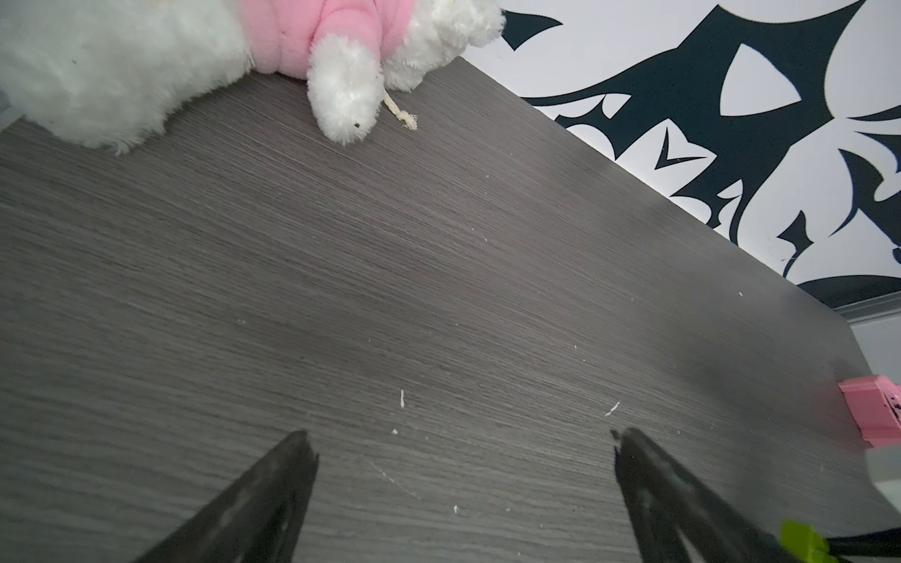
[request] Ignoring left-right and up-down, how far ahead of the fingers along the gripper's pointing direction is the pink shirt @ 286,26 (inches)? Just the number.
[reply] 7.1
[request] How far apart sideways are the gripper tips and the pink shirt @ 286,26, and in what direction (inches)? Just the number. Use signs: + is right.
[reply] -4.3
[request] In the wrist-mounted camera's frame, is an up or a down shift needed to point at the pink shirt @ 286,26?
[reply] up
